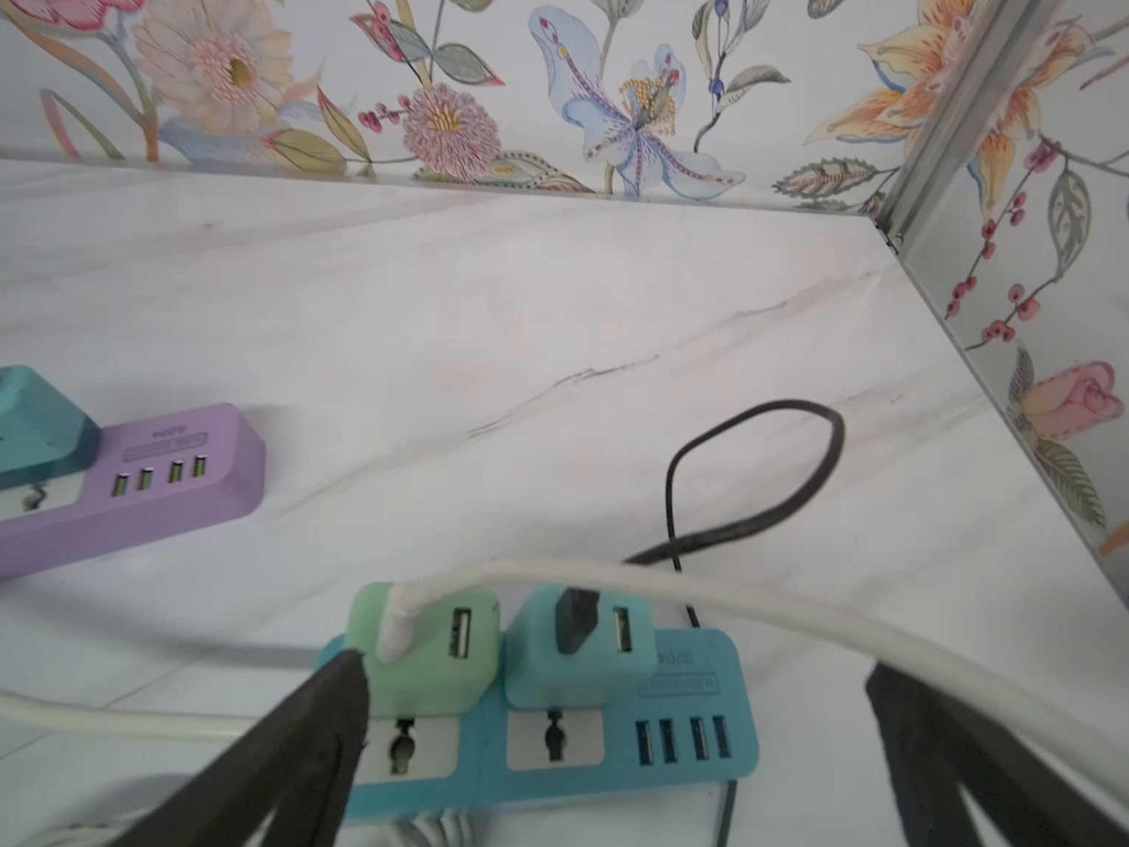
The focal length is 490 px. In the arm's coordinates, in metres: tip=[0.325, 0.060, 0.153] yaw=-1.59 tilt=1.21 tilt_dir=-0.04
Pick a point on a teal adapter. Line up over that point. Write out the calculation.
Teal adapter: at (580, 663)
Where the gripper would land: (589, 769)
Offset right in the picture ≈ -0.004 m
Offset up in the picture ≈ 0.019 m
Picture right, in the arm's axes = (cos(yaw), sin(yaw)) = (cos(-1.59), sin(-1.59)) = (-0.019, -1.000)
Picture up, in the arm's axes = (-sin(yaw), cos(yaw)) = (1.000, -0.019)
Move = offset right × picture right + offset up × picture up = -0.004 × (-0.019, -1.000) + 0.019 × (1.000, -0.019) = (0.019, 0.004) m
Goal = tip + move = (0.325, 0.060) + (0.019, 0.004) = (0.344, 0.064) m
Length of the move = √(0.019² + 0.004²) = 0.019 m
Already lined up (within 0.02 m)? 0.019 < 0.02, so yes
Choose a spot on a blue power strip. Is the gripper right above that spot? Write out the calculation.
Blue power strip: at (679, 744)
Where the gripper would land: (589, 769)
Offset right in the picture ≈ 0.032 m
Offset up in the picture ≈ 0.009 m
Picture right, in the arm's axes = (cos(yaw), sin(yaw)) = (cos(-1.59), sin(-1.59)) = (-0.019, -1.000)
Picture up, in the arm's axes = (-sin(yaw), cos(yaw)) = (1.000, -0.019)
Move = offset right × picture right + offset up × picture up = 0.032 × (-0.019, -1.000) + 0.009 × (1.000, -0.019) = (0.008, -0.032) m
Goal = tip + move = (0.325, 0.060) + (0.008, -0.032) = (0.333, 0.028) m
Length of the move = √(0.008² + (-0.032)²) = 0.033 m
Lined up (within 0.02 m)? 0.033 ≥ 0.02, so no
